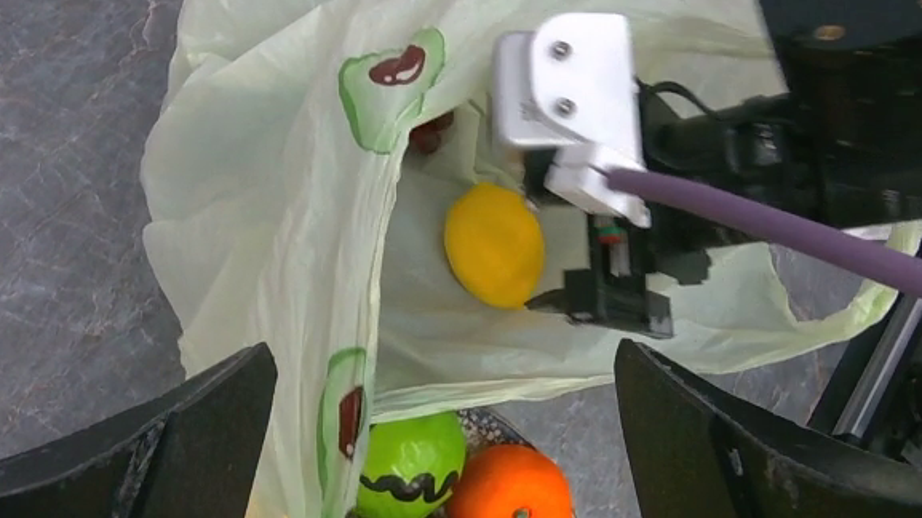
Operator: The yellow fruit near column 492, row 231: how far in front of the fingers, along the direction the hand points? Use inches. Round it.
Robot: 8 inches.
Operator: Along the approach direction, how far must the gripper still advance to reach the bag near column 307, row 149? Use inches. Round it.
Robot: 4 inches.
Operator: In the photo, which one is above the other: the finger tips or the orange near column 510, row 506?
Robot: The finger tips.
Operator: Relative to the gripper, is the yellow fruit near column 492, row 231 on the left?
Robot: No.
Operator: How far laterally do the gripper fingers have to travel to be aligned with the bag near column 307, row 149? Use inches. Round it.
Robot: Left: 2 inches.
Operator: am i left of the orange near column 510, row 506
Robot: Yes.
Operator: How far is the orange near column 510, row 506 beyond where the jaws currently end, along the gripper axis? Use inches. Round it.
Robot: 2 inches.
